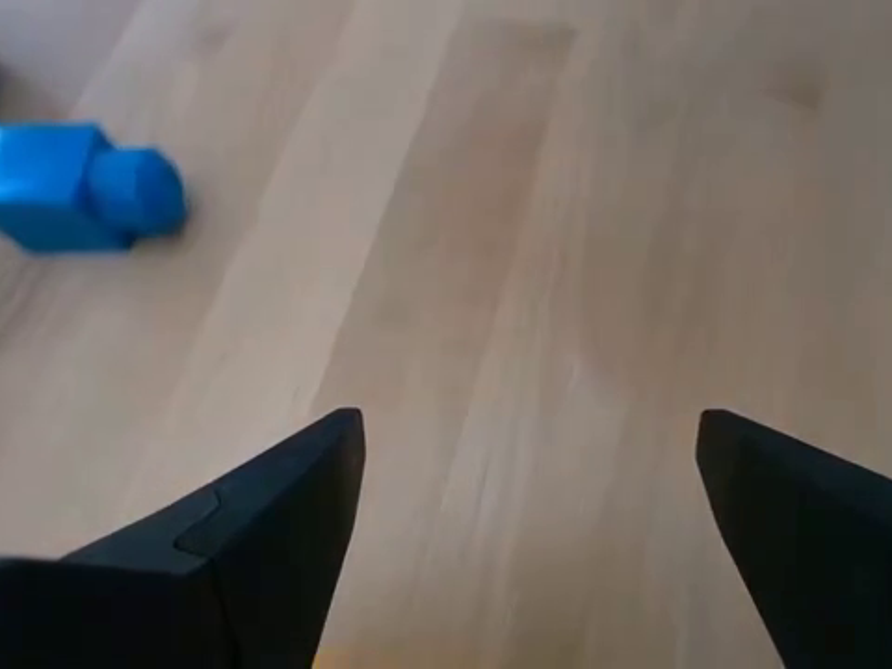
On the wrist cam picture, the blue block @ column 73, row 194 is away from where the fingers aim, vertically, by 1.4 inches up.
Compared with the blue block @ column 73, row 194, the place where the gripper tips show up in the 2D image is lower.
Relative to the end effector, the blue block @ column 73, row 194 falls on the left.
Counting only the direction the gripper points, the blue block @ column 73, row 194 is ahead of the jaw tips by 3.7 inches.
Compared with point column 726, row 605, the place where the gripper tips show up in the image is higher.
